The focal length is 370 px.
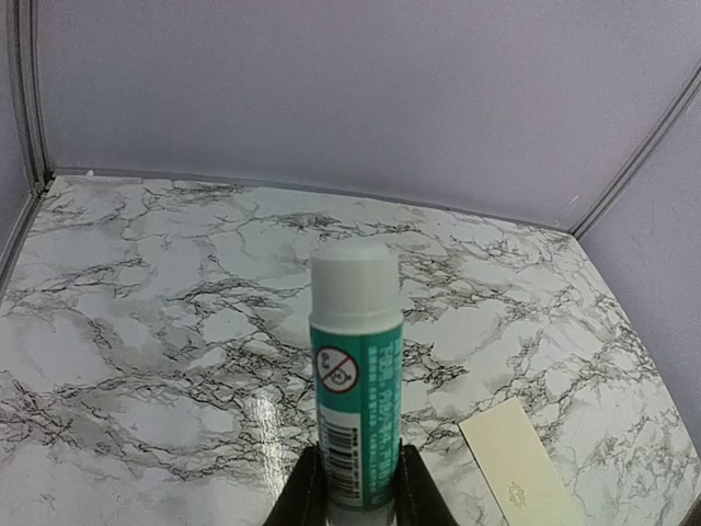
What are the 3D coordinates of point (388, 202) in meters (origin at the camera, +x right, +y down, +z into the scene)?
(0.053, -0.117, 0.625)

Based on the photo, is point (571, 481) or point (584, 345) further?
point (584, 345)

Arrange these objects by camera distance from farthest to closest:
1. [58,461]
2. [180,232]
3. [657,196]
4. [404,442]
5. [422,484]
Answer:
1. [657,196]
2. [180,232]
3. [404,442]
4. [58,461]
5. [422,484]

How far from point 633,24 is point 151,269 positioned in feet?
2.865

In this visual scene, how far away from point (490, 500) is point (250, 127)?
0.564 m

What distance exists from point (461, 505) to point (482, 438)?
8.6 cm

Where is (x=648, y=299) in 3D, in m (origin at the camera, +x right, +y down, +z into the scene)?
(0.702, 0.070, 0.698)

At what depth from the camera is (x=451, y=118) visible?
0.556 meters

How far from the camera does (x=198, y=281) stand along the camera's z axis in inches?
15.42

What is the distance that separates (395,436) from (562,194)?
86.8 cm

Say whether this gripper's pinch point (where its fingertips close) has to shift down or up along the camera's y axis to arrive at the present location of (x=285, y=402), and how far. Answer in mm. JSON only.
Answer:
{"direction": "down", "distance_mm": 75}

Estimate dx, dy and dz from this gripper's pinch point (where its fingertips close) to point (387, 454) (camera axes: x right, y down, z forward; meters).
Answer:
(0.006, -0.012, -0.016)

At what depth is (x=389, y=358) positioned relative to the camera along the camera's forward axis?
0.239ft

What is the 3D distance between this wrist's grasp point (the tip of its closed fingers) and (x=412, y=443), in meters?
0.293

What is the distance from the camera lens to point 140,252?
0.385 meters

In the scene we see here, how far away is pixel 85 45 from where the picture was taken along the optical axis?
322mm

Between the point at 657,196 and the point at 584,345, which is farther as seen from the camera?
the point at 657,196

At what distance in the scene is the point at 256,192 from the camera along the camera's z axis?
52.5cm

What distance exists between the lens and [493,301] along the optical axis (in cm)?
55.1

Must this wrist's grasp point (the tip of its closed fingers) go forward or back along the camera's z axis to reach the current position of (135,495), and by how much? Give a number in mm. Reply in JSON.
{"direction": "forward", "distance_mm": 135}

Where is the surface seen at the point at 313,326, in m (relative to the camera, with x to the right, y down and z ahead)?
(-0.009, 0.011, 0.074)

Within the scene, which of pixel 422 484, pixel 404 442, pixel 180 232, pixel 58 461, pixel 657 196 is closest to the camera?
pixel 422 484

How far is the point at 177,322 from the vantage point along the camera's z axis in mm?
350

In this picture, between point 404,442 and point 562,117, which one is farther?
point 562,117

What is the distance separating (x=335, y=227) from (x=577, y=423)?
0.462 m

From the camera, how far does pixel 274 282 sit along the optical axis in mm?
430

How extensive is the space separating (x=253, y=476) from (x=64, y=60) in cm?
54.1
